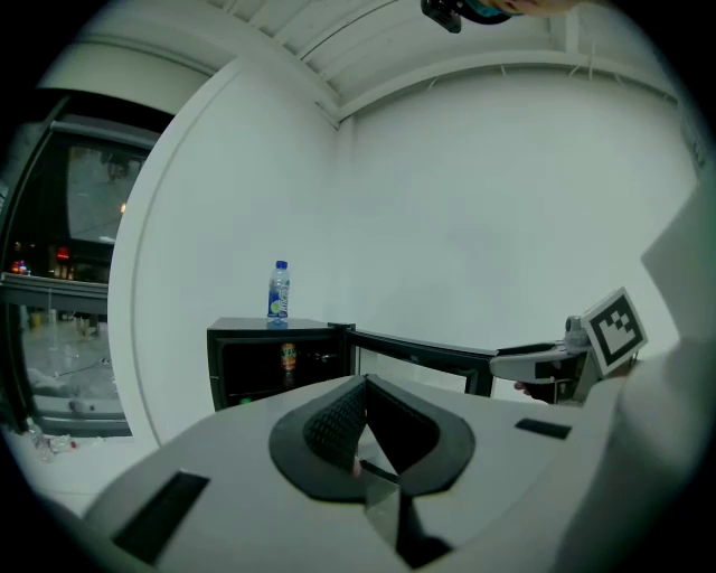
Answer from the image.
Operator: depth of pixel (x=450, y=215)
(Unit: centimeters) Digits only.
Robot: 68.5
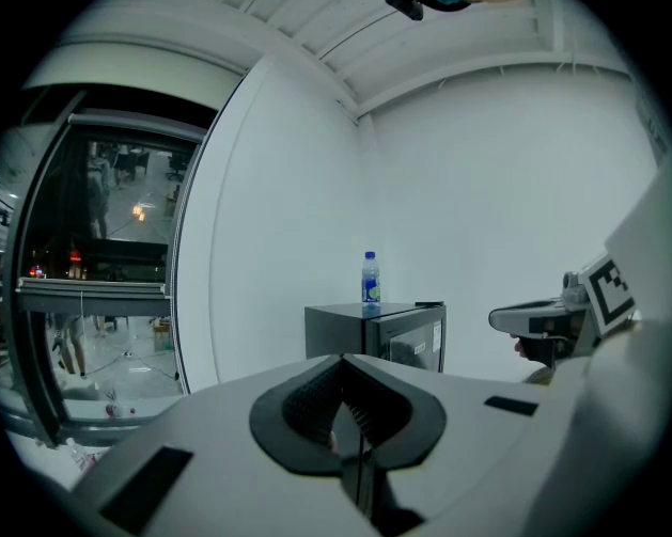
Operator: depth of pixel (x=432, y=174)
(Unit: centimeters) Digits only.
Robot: 87.8
